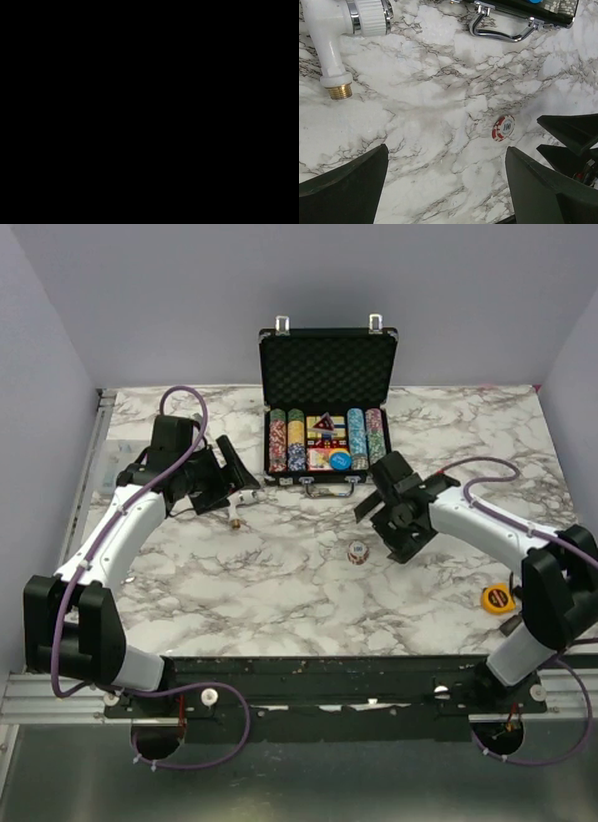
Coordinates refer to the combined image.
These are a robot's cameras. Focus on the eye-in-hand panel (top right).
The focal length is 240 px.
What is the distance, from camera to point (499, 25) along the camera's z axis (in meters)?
0.35

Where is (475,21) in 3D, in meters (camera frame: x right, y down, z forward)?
(0.033, -0.112, 0.297)

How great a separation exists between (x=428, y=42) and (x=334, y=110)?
0.13 m

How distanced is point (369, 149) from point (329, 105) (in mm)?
69

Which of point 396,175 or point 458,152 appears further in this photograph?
point 458,152

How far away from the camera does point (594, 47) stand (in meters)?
0.53

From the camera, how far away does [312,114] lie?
23.9cm

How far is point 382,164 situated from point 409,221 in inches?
9.88

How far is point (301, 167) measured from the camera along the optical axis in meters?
0.24

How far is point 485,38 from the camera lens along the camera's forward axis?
13.43 inches

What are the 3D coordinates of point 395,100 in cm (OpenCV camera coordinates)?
(-6.3, -1.4, 28.6)

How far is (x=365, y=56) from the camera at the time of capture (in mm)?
254

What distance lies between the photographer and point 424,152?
33.2 cm

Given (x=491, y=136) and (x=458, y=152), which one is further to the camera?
(x=491, y=136)

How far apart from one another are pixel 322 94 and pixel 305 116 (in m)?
0.03

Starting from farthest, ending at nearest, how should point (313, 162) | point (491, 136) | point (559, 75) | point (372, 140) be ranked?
point (559, 75)
point (491, 136)
point (372, 140)
point (313, 162)

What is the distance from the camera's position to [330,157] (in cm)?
26.0
